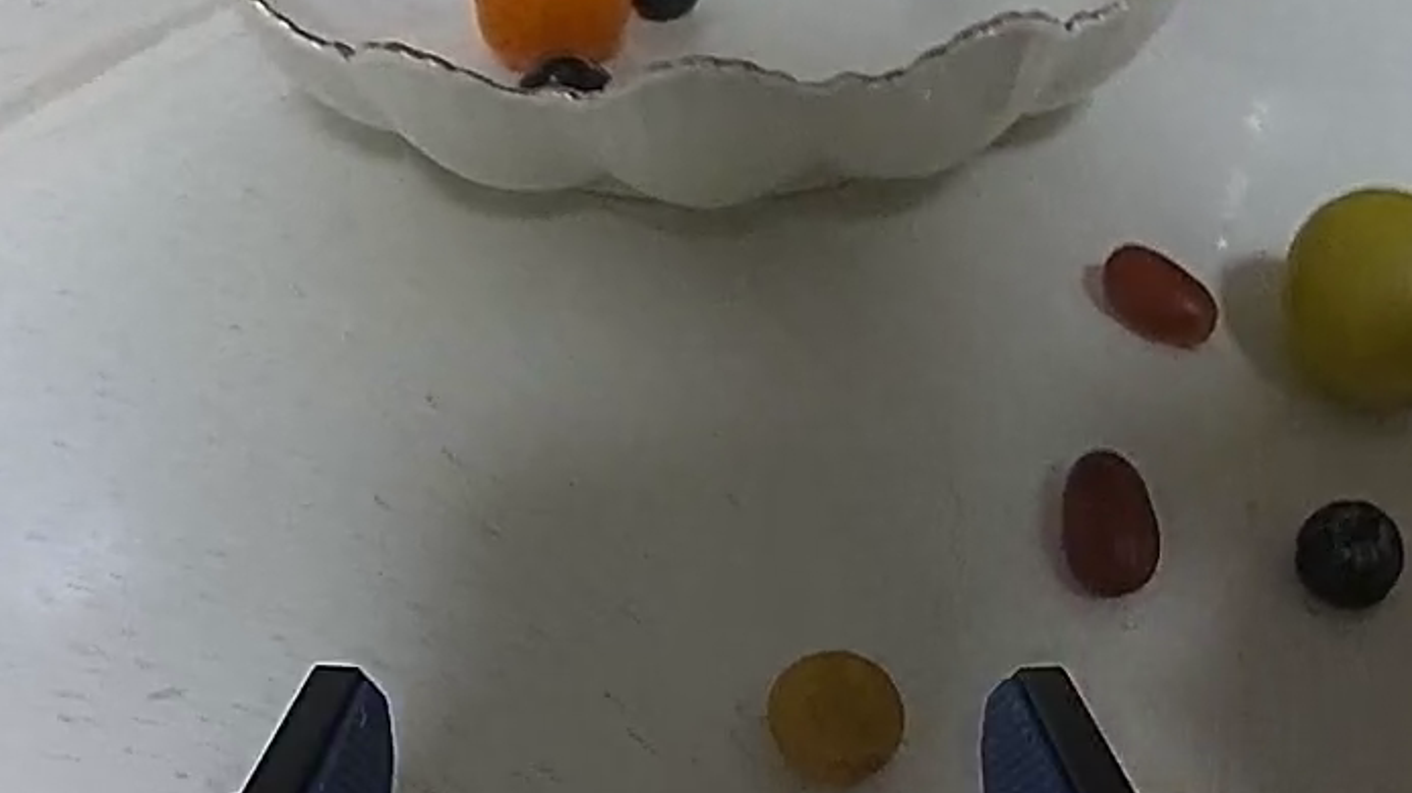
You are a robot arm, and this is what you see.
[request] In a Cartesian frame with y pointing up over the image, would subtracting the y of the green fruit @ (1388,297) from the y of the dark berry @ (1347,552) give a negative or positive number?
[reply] negative
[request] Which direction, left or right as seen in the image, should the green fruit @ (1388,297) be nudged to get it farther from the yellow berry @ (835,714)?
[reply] right
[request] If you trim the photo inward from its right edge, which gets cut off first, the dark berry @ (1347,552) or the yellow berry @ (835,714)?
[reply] the dark berry
